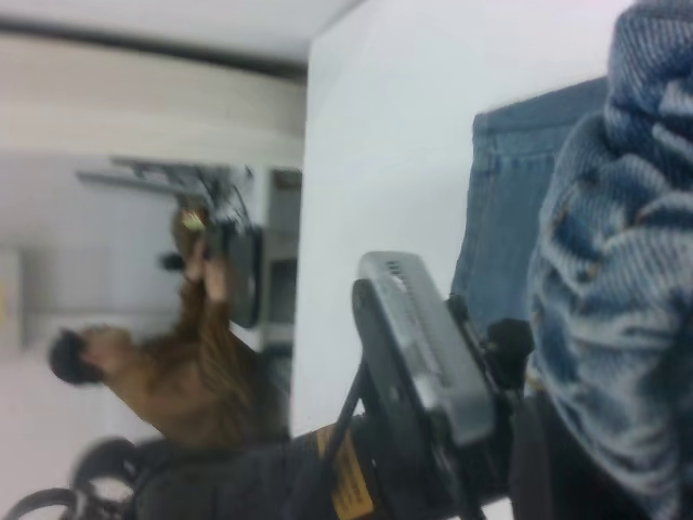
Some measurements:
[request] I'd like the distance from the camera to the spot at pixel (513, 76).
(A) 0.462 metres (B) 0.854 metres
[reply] (A)
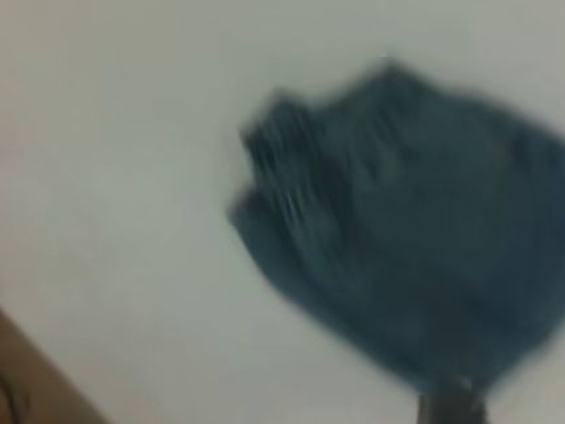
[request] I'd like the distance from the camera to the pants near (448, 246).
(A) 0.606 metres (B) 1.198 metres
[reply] (A)
